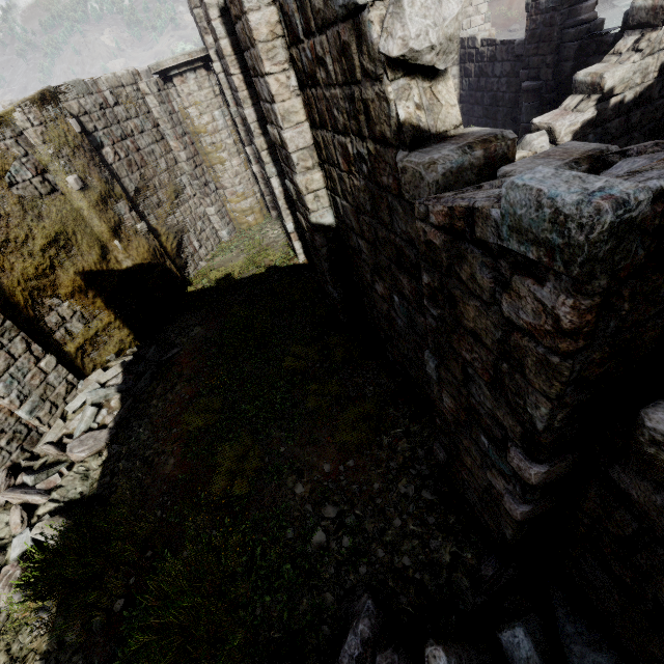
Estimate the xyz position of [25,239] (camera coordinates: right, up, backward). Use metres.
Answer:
(-7.07, 2.14, -7.66)

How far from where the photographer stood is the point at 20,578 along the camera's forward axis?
484 centimetres

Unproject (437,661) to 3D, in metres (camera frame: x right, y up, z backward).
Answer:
(0.91, -2.84, -2.86)

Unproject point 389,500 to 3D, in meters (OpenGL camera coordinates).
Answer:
(0.84, -2.46, -4.84)

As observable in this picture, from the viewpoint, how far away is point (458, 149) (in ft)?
8.32

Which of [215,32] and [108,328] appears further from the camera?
[108,328]

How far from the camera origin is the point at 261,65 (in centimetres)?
459

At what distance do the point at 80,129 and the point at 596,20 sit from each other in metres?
14.7

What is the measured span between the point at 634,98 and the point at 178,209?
43.7ft

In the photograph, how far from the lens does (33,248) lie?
788cm

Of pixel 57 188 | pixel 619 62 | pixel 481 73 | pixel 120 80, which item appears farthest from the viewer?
pixel 481 73

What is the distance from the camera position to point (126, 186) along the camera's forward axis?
1037cm

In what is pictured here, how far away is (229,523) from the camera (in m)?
5.32

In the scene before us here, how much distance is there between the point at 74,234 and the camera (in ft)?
28.7

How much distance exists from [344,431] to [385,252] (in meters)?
3.14

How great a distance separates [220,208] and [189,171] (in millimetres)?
1814

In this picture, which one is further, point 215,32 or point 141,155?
point 141,155

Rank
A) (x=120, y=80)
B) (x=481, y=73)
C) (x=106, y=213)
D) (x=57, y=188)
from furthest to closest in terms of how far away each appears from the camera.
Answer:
1. (x=481, y=73)
2. (x=120, y=80)
3. (x=106, y=213)
4. (x=57, y=188)

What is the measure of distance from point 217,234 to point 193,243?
165 centimetres

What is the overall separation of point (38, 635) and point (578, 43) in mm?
17944

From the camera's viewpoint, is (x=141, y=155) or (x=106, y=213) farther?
(x=141, y=155)

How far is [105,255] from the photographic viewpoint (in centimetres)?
955

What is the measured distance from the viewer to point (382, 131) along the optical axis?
3068 mm
